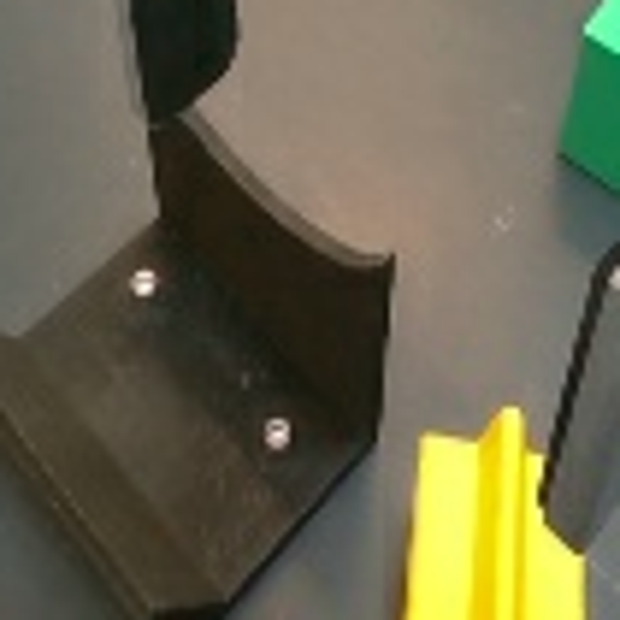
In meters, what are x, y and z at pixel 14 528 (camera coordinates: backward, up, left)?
(-0.323, -0.058, 0.104)

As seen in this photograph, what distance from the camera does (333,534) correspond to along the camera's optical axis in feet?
1.058

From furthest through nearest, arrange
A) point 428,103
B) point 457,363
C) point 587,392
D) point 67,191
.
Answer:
point 428,103
point 67,191
point 457,363
point 587,392

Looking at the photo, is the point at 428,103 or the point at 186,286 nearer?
the point at 186,286

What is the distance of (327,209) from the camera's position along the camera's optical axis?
40.1cm

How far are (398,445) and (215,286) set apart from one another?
8.8cm

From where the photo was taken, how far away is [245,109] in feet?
1.416

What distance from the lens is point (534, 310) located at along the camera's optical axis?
14.72 inches

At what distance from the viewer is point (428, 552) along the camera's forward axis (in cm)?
28.0

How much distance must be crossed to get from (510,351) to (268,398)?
0.098 meters

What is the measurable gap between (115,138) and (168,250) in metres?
0.066

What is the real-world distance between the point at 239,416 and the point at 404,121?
14.8 centimetres

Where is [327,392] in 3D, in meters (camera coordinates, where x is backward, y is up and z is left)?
(-0.340, -0.023, -0.007)

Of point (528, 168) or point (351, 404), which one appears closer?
point (351, 404)

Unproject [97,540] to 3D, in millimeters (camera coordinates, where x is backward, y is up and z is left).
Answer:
(-278, -53, 65)

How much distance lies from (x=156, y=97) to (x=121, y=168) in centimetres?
24.7

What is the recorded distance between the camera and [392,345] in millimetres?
364

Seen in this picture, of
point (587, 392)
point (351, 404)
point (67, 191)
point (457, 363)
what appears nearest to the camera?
point (587, 392)

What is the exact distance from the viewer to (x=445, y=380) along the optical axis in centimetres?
35.6

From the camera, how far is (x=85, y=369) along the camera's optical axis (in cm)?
34.8

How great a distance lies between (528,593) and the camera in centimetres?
27.2

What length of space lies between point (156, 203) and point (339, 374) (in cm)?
11.8
